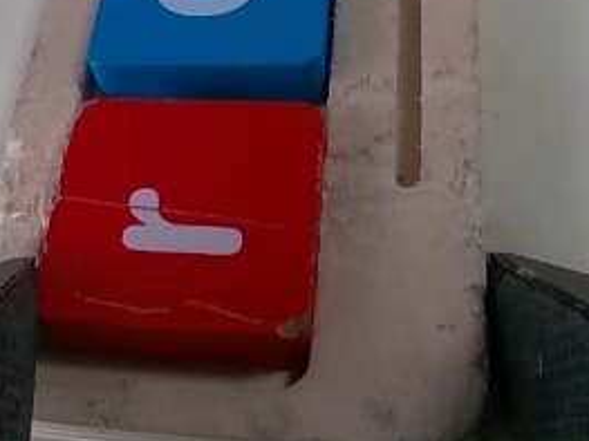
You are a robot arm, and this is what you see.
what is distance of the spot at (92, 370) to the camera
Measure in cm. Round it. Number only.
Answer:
10
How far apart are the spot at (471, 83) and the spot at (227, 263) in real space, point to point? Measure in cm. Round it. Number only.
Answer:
4
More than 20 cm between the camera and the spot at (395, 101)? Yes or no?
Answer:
No.
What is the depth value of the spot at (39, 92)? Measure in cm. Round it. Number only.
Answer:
11
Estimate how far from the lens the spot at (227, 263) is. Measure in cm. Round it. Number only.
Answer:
9
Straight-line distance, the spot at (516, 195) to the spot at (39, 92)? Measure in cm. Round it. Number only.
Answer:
6
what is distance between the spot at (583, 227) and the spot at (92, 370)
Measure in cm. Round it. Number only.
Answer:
6
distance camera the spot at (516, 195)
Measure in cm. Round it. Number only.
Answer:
11
